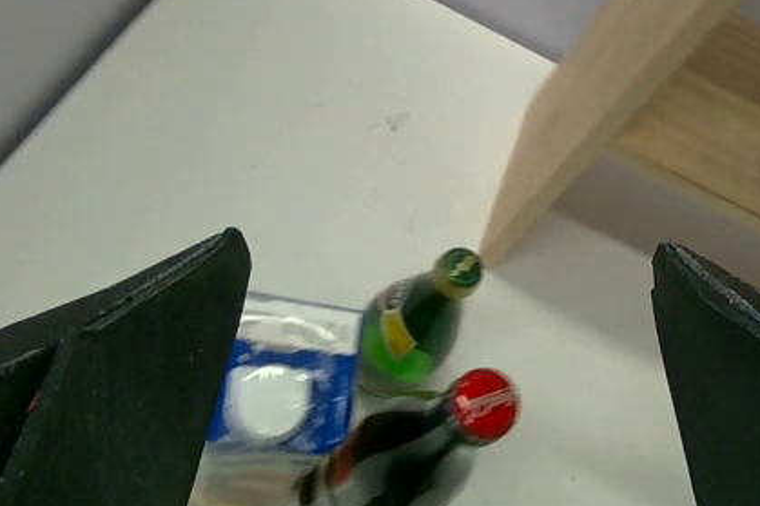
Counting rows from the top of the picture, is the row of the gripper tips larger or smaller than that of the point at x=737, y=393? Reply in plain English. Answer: The row number is smaller for the gripper tips.
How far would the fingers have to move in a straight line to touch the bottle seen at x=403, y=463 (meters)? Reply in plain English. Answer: Something like 0.210m.
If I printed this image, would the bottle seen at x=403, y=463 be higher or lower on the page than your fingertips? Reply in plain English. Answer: The bottle seen at x=403, y=463 is lower in the image.
